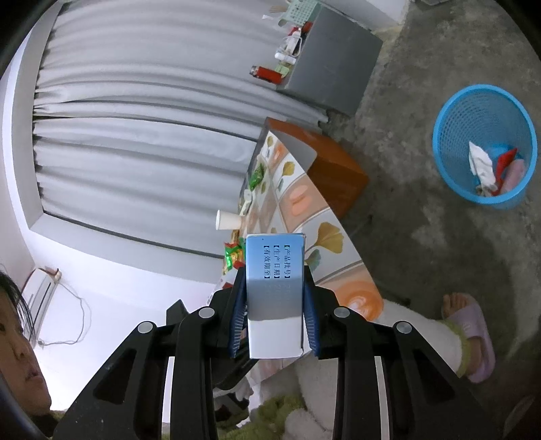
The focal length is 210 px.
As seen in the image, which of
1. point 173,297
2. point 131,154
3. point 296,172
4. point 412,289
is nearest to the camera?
point 296,172

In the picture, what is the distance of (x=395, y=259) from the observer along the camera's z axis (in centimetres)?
60.5

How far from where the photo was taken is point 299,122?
1154 mm

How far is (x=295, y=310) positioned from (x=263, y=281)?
0.074 feet

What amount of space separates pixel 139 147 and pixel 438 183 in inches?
61.05

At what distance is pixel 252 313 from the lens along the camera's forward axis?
0.103 meters

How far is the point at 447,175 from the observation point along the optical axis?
263 millimetres

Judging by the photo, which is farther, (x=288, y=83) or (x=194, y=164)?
(x=194, y=164)

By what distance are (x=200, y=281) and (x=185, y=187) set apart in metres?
0.698

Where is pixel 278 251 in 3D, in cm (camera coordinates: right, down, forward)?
(0.2, 1.2, 10.4)

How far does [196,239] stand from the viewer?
1591 millimetres

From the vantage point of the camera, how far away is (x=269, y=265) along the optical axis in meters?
0.104

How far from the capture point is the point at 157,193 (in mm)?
1309

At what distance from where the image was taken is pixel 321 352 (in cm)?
6.4

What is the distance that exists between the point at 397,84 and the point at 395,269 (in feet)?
2.408

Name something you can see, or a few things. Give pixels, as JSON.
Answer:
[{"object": "basket", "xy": [453, 102]}]

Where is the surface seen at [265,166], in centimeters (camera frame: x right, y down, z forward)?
(-2.4, -15.5, 51.3)

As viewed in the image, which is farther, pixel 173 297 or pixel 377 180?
pixel 173 297
